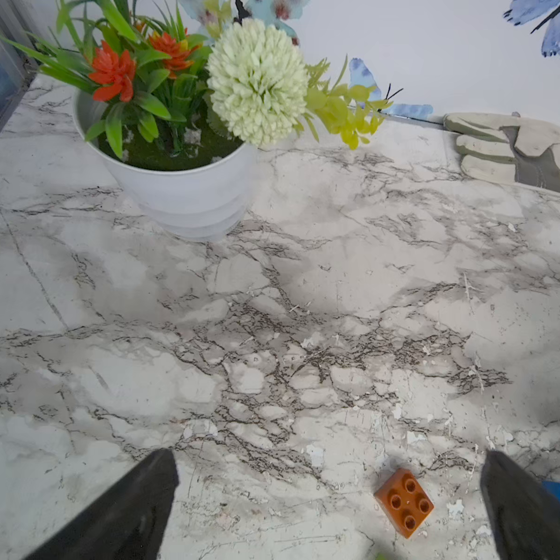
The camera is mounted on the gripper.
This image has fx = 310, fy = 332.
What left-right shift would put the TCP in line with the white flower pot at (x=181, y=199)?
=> left 10.6 centimetres
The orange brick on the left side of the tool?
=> no
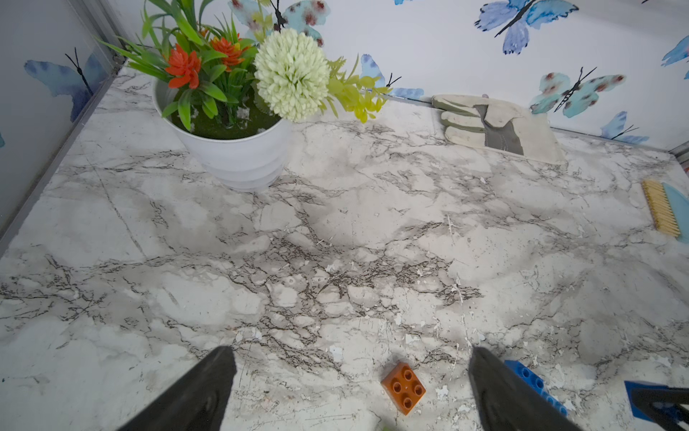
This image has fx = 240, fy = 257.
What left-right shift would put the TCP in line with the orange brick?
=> right 5.7 centimetres
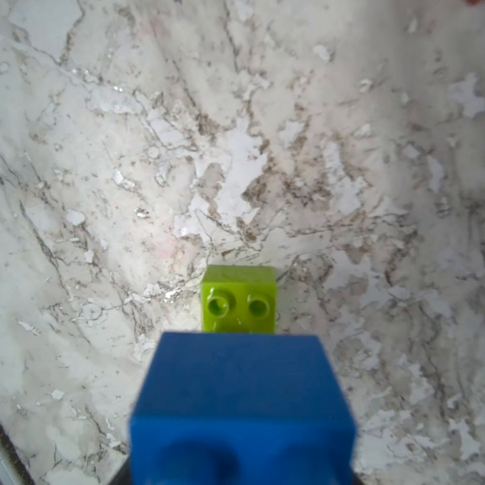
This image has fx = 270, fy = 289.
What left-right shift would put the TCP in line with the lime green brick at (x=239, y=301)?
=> right 0.4 centimetres
